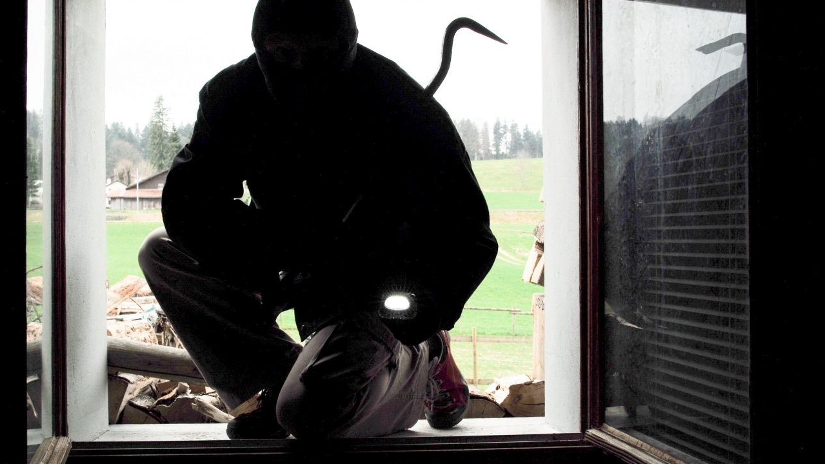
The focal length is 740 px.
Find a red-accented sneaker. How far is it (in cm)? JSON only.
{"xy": [444, 387], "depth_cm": 149.8}
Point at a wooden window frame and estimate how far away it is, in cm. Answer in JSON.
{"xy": [60, 181], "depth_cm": 134.6}
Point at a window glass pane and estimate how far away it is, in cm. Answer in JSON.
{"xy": [39, 167], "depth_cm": 122.8}
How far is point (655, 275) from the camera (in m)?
1.294
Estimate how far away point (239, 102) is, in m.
1.356
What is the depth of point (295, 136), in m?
1.358
